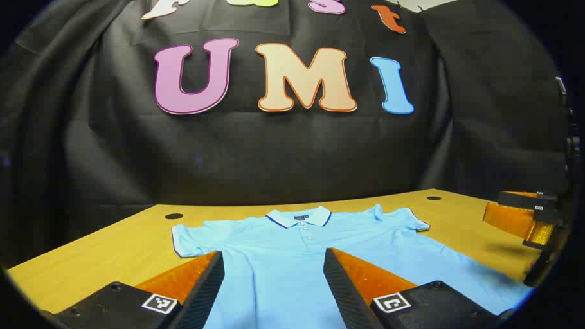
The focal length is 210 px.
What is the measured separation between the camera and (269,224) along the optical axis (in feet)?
1.38

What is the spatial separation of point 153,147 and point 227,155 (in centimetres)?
25.5

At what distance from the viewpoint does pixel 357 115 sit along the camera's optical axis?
651mm

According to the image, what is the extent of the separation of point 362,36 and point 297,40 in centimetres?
29.0

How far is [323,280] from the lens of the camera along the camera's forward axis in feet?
0.71

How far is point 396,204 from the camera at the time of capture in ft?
1.67

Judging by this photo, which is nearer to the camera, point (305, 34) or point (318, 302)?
point (318, 302)

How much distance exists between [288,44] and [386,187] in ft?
2.20

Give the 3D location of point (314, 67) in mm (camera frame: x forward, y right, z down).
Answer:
(627, 82, -376)

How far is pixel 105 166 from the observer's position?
51.1 centimetres

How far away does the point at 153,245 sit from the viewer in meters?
0.29

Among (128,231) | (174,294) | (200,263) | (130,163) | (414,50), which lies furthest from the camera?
(414,50)

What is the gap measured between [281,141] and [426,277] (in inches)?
21.16

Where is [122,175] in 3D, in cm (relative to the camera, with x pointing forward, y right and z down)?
(52.7, -58.0, 4.0)

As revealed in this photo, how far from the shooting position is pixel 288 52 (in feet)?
2.01

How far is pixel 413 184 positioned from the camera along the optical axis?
68.5 cm

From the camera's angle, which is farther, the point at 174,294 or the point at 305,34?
the point at 305,34
